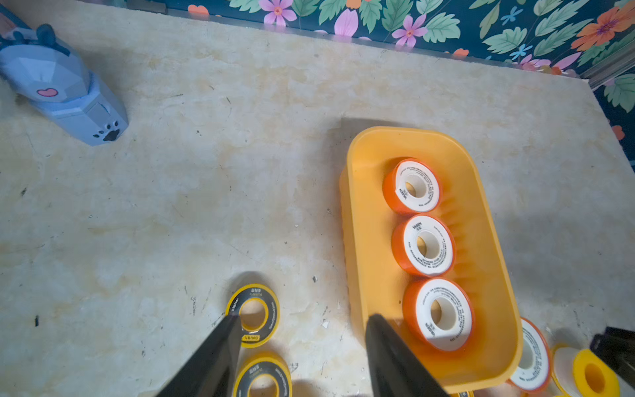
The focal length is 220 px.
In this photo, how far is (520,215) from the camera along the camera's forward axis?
340 mm

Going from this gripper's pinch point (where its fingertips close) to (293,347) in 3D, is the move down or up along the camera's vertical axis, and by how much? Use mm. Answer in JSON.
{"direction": "down", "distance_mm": 96}

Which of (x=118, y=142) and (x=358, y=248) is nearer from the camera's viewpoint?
(x=358, y=248)

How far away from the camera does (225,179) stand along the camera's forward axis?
0.276 metres

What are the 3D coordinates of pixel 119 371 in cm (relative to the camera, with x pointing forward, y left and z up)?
(20.3, 17.3, -14.8)

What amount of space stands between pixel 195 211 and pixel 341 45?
0.348 metres

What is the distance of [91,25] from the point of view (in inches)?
12.20

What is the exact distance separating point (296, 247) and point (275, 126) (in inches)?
6.28

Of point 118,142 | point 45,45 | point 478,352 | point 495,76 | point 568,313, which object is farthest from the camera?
point 495,76

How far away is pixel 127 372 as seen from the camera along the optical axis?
8.03 inches

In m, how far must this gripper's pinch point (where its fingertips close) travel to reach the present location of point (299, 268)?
0.166

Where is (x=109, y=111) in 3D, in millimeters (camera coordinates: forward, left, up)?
(244, 218, 90)

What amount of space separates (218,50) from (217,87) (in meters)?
0.066

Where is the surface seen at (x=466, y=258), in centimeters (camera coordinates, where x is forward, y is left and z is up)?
(25.8, -18.5, -6.5)

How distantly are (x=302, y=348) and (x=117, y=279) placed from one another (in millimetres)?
201

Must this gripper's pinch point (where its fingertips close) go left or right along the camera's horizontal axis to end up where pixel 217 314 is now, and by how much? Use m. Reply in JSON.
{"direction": "left", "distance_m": 0.095}

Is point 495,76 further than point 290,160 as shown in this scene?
Yes

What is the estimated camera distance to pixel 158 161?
0.268m

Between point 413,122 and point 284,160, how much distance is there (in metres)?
0.223

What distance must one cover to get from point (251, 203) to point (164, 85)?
0.646 feet

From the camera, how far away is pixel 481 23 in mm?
414

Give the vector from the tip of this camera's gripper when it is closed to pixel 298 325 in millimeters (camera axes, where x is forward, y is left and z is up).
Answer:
(146, 10, -78)

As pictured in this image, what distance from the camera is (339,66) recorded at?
368 mm

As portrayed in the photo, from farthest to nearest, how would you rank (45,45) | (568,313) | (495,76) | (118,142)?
(495,76) > (568,313) > (118,142) > (45,45)

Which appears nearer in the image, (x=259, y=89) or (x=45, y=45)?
(x=45, y=45)

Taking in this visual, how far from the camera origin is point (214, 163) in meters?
0.280

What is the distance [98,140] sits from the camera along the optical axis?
0.255 metres
